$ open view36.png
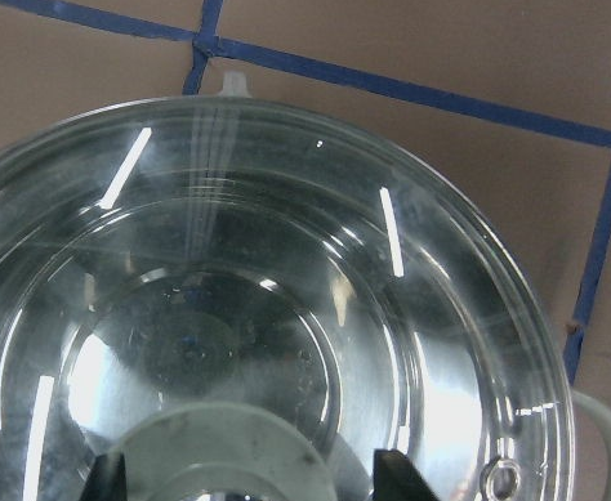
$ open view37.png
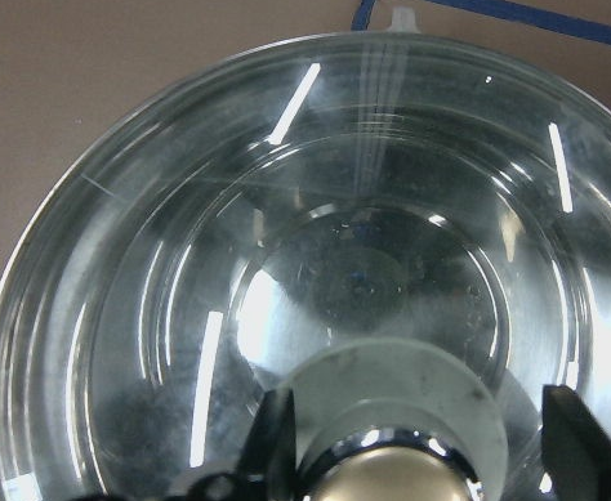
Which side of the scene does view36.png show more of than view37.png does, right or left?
Right

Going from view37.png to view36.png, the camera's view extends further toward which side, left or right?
Right

